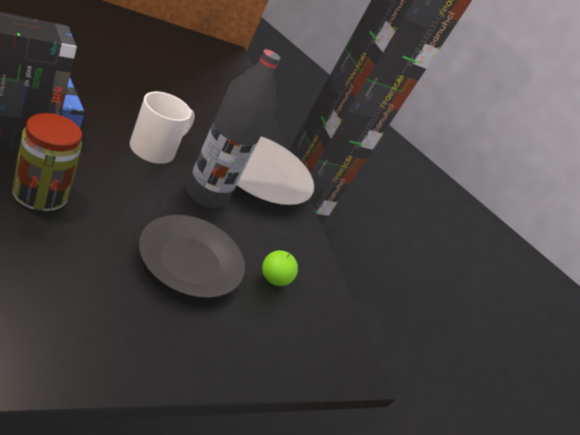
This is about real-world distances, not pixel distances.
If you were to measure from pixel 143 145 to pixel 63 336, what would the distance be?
0.441m

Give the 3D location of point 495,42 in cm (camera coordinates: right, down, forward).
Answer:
(141.0, -120.1, 359.5)

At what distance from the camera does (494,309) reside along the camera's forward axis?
2.901 m

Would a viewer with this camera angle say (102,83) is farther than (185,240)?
Yes

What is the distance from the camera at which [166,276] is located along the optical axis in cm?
81.8

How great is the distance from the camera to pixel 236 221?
1.015 meters

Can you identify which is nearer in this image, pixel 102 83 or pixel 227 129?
pixel 227 129

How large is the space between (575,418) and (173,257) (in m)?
2.442

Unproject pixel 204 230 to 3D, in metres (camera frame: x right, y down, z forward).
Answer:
(-0.152, 0.023, 0.934)

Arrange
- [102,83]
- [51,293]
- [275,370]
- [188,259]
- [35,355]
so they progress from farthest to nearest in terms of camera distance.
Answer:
[102,83], [188,259], [275,370], [51,293], [35,355]

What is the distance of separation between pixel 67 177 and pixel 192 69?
691 millimetres

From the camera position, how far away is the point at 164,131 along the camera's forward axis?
990 millimetres

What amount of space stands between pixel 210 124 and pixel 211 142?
31.2 cm

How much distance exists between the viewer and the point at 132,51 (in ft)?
4.342

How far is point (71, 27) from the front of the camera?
1.275m

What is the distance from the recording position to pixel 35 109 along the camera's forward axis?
2.798 feet

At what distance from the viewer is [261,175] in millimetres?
1164
